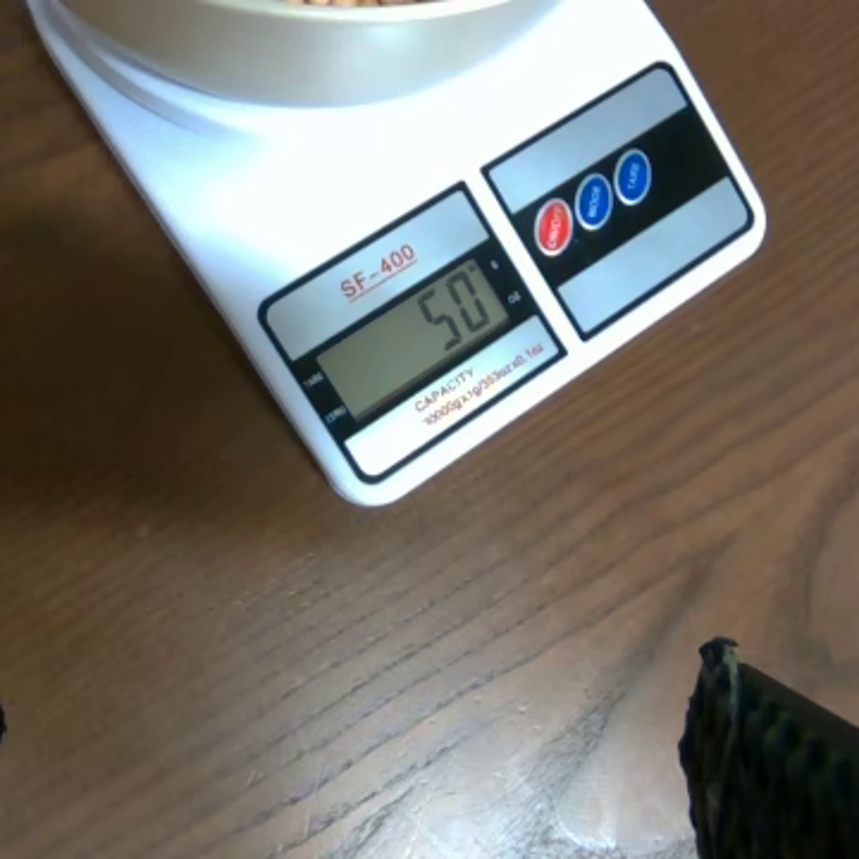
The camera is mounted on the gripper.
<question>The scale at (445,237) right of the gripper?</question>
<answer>Yes.</answer>
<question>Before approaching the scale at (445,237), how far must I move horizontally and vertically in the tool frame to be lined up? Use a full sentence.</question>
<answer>The sideways and vertical offset from the gripper's axis to the scale at (445,237) is 27 millimeters right and 27 millimeters up.</answer>
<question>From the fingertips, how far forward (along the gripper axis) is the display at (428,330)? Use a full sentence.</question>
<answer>Along where the gripper points, the separation between its tips and the display at (428,330) is 126 millimeters.</answer>
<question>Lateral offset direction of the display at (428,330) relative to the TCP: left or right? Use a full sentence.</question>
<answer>To reach the display at (428,330), the hand has to go right.</answer>
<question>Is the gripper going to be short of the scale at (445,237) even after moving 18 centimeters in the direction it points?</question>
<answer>No.</answer>
